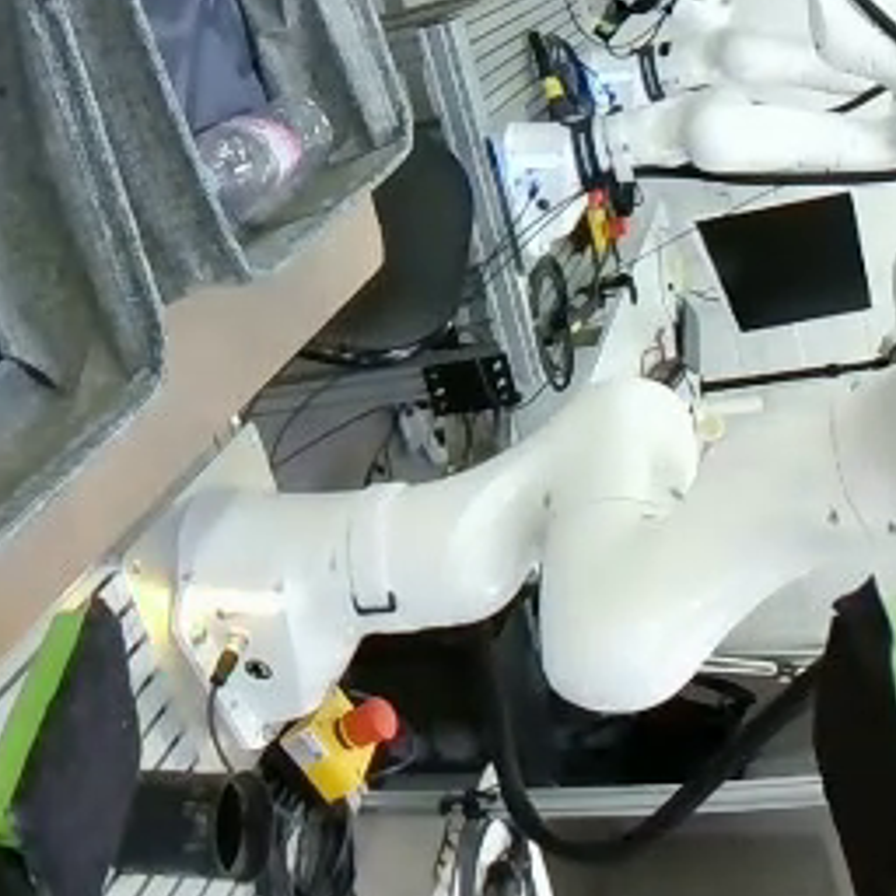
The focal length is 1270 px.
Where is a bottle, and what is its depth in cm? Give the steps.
Position in the image: (257, 155)
Endpoints: (249, 112), (290, 194)
Apparent size = sqrt((290 - 249)^2 + (194 - 112)^2) = 92 px
Real size ≈ 5.8 cm
Distance = focal length * real size / apparent size = 1270 * 5.8 / 92 = 80.1 cm
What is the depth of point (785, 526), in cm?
75.4
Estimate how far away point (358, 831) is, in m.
1.18
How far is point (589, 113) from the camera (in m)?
2.13
